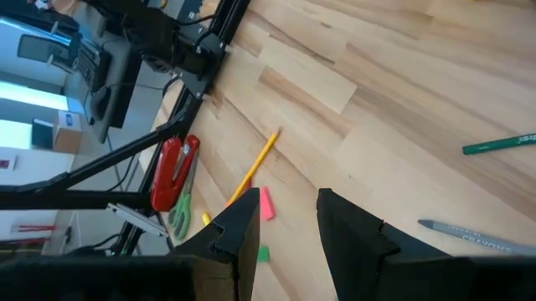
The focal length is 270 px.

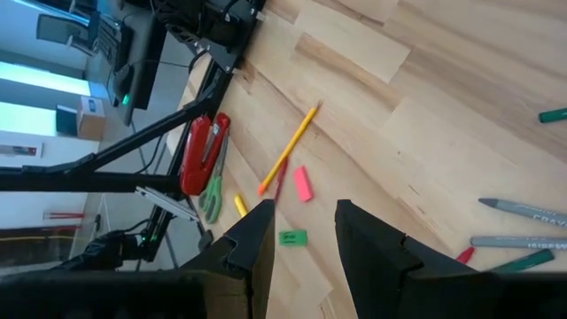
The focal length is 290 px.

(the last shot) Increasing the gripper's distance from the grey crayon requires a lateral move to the left.
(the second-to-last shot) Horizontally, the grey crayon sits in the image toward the right.
